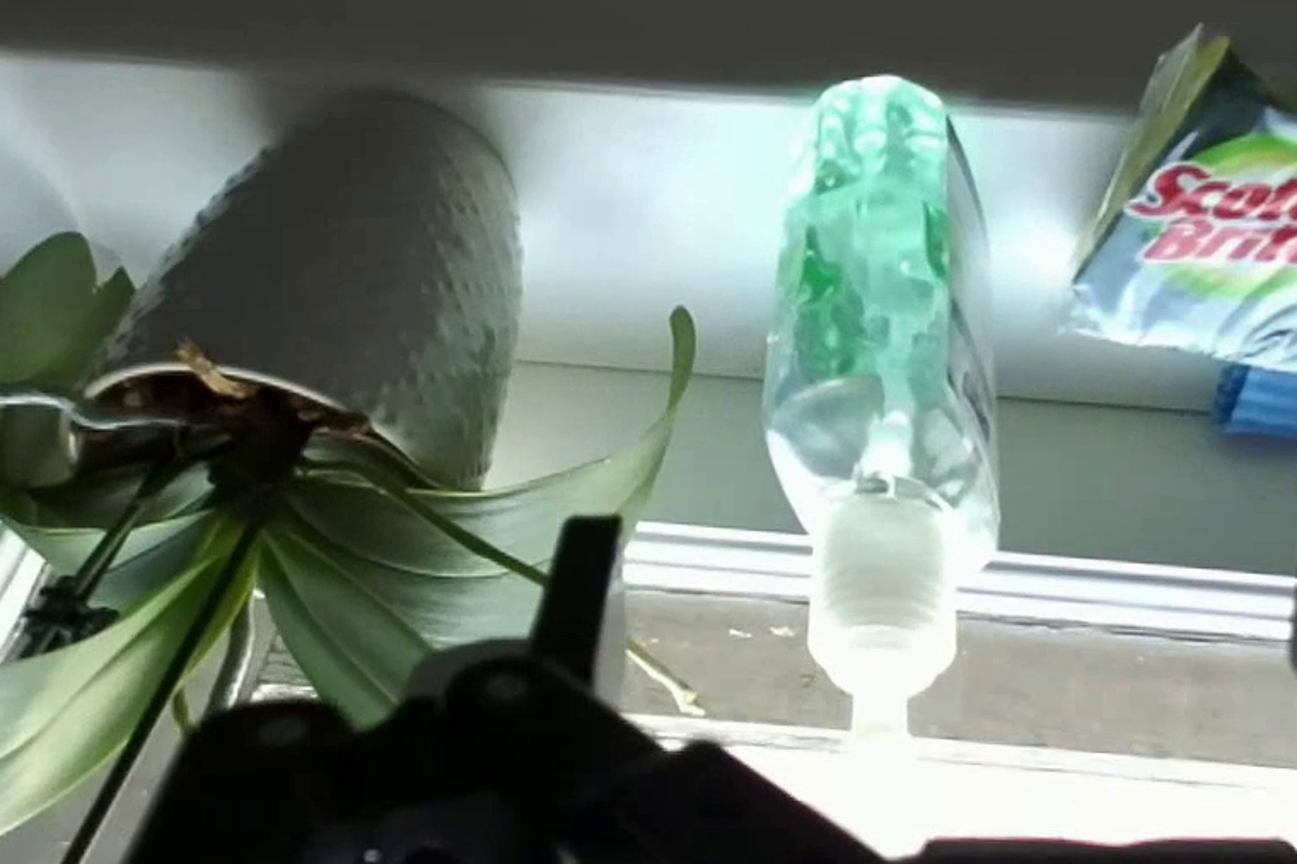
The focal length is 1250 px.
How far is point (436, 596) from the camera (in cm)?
26.0
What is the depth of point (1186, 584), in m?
0.337
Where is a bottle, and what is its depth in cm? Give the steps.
Pixel: (876, 347)
Edge pixels: (764, 415), (989, 404)
Size in pixels = √((989 − 764)² + (415 − 404)²) = 225 px
Real size ≈ 4.3 cm
Depth = focal length × real size / size in pixels = 1250 × 4.3 / 225 = 23.9 cm
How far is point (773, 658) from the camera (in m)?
0.405
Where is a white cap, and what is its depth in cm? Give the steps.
Pixel: (883, 564)
Edge pixels: (881, 497), (881, 736)
Size in pixels = 736 − 497 = 239 px
Real size ≈ 4.2 cm
Depth = focal length × real size / size in pixels = 1250 × 4.2 / 239 = 22.0 cm
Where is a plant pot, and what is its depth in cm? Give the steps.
Pixel: (337, 282)
Edge pixels: (189, 231), (517, 313)
Size in pixels = √((517 − 189)² + (313 − 231)²) = 338 px
Real size ≈ 7.2 cm
Depth = focal length × real size / size in pixels = 1250 × 7.2 / 338 = 26.6 cm
